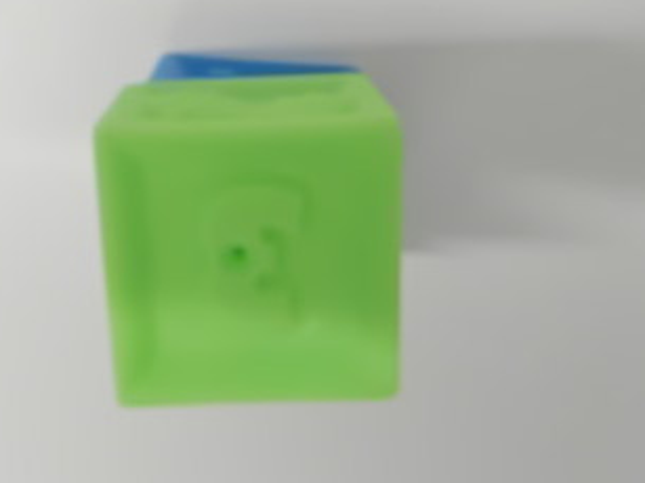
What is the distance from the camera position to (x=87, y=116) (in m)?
0.29

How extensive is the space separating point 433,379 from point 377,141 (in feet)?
0.46

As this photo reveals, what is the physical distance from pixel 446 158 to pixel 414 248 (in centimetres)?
2.7

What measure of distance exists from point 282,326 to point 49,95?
4.85 inches

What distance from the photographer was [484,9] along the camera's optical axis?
283 mm

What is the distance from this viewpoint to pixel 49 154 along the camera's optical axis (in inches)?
11.33

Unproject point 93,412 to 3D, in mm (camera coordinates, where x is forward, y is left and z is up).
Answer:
(310, 68, -51)

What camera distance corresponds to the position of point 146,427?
0.31 meters

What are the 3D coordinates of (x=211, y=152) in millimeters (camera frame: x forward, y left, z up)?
(185, 19, 16)

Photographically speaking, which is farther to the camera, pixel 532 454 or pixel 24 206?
pixel 532 454

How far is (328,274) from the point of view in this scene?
193mm

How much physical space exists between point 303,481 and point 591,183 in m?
0.12

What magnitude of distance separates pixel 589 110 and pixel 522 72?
21 millimetres

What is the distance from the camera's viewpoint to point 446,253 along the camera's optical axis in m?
0.30

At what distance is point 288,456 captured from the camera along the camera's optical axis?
31.8cm

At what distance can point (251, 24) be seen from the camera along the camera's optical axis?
281 mm

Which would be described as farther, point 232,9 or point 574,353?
point 574,353

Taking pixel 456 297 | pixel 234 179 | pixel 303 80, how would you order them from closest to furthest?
pixel 234 179, pixel 303 80, pixel 456 297

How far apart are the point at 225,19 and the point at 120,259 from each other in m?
0.11

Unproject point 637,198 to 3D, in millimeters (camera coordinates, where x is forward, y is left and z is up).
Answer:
(300, -86, 12)

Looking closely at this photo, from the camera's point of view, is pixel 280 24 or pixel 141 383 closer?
pixel 141 383

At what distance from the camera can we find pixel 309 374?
0.649 feet

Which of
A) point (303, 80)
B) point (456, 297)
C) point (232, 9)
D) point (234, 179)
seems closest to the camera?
point (234, 179)
